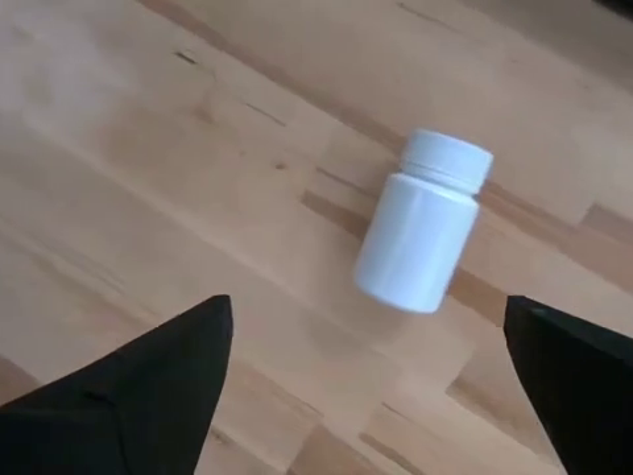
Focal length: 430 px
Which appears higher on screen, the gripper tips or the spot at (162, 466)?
The gripper tips.
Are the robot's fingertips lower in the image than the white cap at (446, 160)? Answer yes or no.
Yes.
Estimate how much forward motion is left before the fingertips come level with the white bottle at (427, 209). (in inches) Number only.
2.5
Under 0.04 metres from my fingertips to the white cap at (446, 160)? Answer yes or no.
No.
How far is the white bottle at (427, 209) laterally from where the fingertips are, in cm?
2.5 to the right
